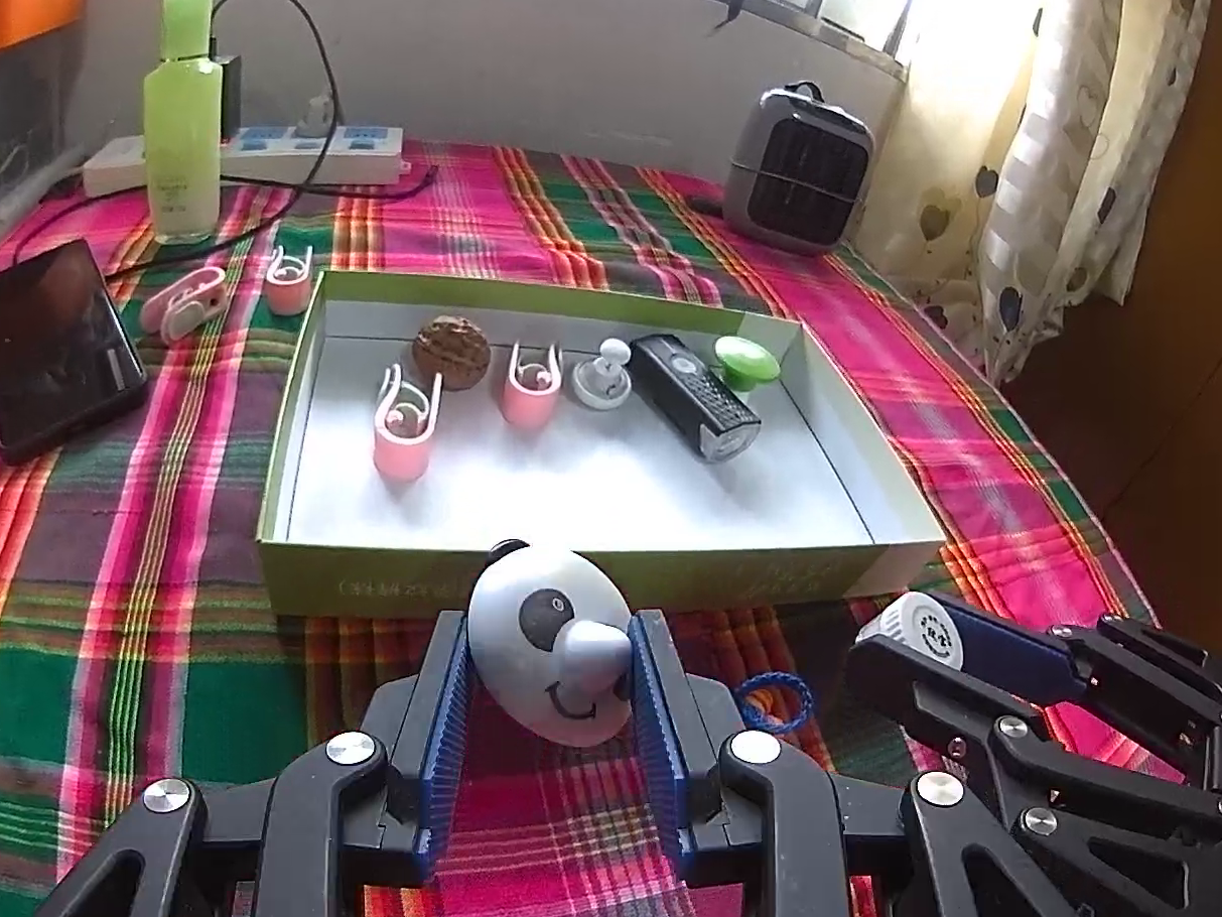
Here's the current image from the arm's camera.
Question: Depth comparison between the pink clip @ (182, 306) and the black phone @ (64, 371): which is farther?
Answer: My answer is the pink clip.

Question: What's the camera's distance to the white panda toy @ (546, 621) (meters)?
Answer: It's 0.112 m away.

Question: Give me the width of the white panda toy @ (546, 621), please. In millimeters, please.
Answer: 30 mm wide.

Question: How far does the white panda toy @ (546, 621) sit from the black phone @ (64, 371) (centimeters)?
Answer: Around 23.8 cm, point to point.

